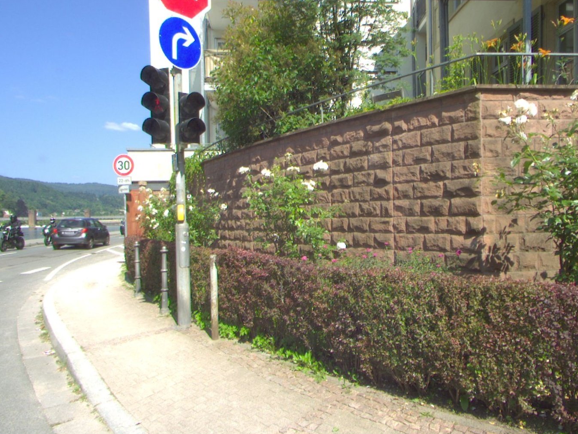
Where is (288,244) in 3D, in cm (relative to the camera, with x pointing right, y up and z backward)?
(0, -33, -518)

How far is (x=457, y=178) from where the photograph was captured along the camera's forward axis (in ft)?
13.9

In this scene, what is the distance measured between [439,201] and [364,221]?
1021mm

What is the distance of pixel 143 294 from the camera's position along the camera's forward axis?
23.6 feet

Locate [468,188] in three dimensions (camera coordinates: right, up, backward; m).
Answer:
(1.79, 0.27, -4.14)

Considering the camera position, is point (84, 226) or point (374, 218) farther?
point (84, 226)

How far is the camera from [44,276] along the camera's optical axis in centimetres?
1102

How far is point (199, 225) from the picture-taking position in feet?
24.2

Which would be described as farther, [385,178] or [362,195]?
[362,195]

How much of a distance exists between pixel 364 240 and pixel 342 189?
2.39 feet

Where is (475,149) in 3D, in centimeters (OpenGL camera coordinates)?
(182, 64, -409)

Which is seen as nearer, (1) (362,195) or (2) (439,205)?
(2) (439,205)

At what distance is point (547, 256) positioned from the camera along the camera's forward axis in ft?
13.4

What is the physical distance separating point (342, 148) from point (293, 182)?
0.76 metres

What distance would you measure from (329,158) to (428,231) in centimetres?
172

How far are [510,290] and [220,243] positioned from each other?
18.3ft

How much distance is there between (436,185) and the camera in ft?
14.4

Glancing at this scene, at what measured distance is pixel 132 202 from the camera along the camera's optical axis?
12447 mm

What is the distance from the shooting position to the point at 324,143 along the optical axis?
223 inches

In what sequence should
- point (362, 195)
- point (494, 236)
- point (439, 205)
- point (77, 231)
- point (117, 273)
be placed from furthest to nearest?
point (77, 231)
point (117, 273)
point (362, 195)
point (439, 205)
point (494, 236)

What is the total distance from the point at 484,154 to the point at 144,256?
5.63 metres

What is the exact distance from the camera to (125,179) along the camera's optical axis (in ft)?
39.4

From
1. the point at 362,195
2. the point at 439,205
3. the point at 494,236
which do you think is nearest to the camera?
the point at 494,236
